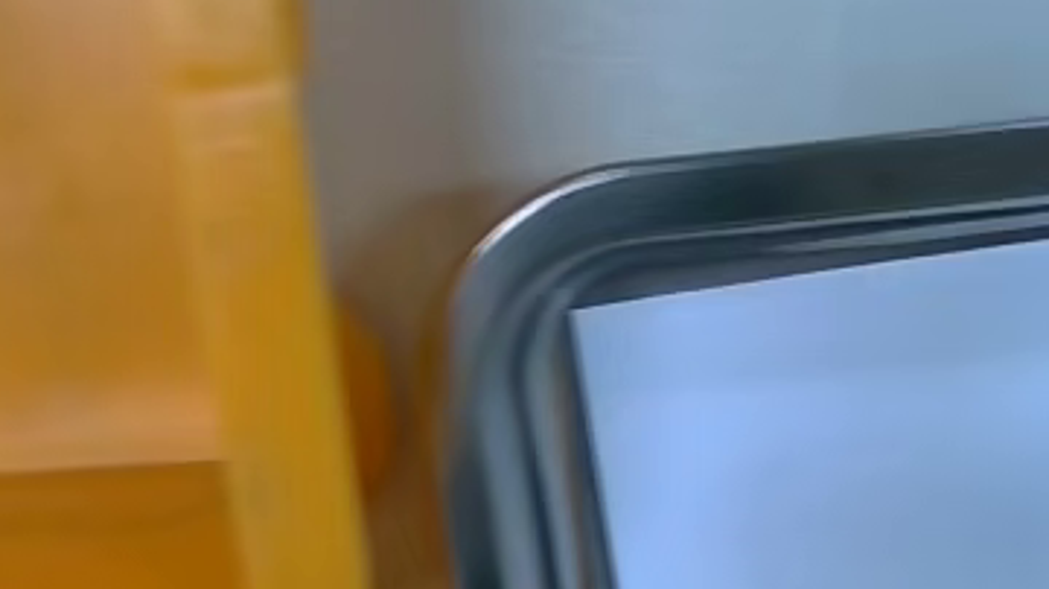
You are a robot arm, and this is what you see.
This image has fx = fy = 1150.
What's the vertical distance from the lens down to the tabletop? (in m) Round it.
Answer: 0.21
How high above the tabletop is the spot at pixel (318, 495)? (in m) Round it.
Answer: 0.07
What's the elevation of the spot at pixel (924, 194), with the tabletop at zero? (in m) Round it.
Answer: 0.03
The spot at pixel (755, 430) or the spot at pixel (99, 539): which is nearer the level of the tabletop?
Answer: spot at pixel (755, 430)
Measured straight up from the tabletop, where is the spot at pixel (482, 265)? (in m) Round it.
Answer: 0.03
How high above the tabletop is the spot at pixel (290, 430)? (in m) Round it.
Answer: 0.07
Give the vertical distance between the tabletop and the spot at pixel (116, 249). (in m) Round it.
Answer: 0.00
